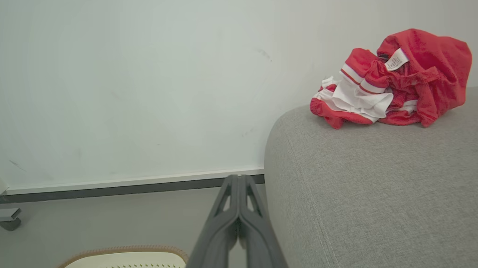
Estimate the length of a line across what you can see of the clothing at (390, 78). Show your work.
Real size ≈ 13.4 cm
Edges: (390, 35), (391, 124)
Size in pixels = sqrt((391 - 390)^2 + (124 - 35)^2) = 89 px
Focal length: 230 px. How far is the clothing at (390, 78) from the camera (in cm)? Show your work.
Distance from the camera = focal length * real size / size in pixels = 230 * 13.4 / 89 = 34.6 cm
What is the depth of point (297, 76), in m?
0.622
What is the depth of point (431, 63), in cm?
31.7
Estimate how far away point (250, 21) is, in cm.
54.9
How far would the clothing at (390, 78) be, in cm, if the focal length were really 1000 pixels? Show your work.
Distance from the camera = focal length * real size / size in pixels = 1000 * 13.4 / 89 = 150.6 cm
